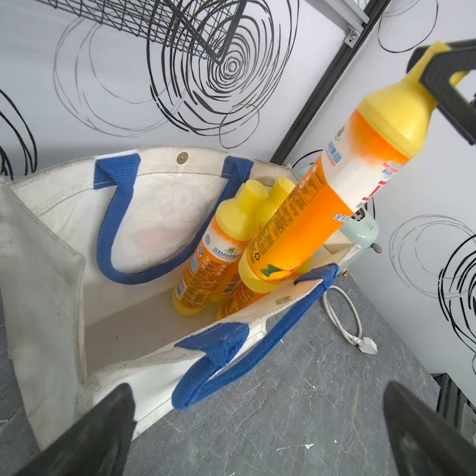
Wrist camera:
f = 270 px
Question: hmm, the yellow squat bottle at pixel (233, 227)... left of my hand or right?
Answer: Left

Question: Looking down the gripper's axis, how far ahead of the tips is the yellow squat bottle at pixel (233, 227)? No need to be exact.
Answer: About 21 cm

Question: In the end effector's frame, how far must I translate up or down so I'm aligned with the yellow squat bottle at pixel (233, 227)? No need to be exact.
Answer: 3 cm down

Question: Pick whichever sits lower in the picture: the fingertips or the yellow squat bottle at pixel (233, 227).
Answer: The fingertips

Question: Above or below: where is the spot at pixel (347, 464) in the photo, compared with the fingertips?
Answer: Below

